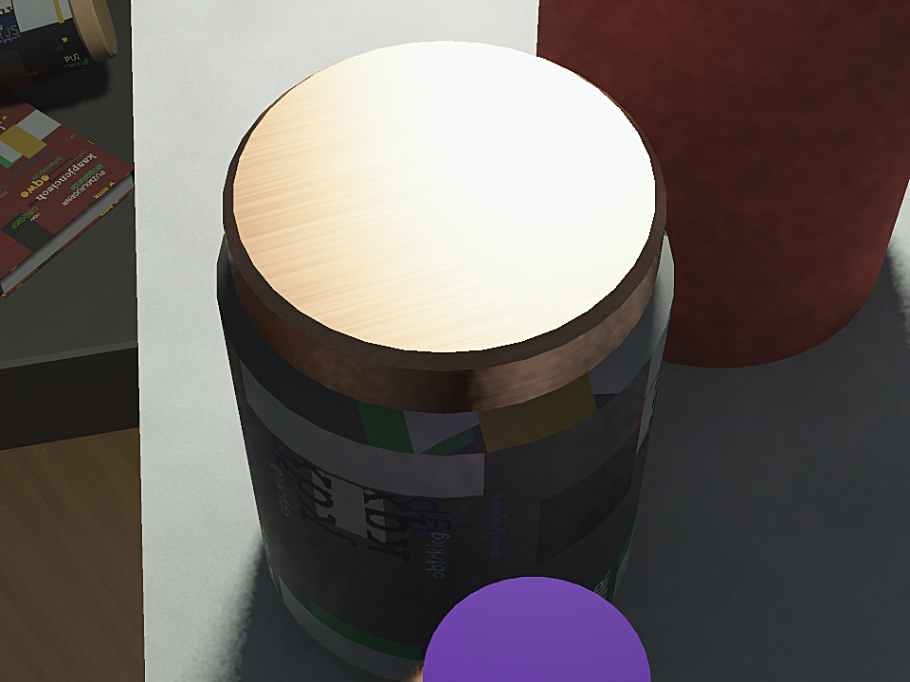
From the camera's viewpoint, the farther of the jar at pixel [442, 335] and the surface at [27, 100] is the surface at [27, 100].
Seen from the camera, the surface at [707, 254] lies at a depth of 341mm.
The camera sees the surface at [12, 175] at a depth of 1035mm.
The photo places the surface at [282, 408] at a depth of 257mm.
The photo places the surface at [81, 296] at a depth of 997mm.
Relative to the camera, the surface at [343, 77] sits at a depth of 273mm.
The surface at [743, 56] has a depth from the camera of 296mm.
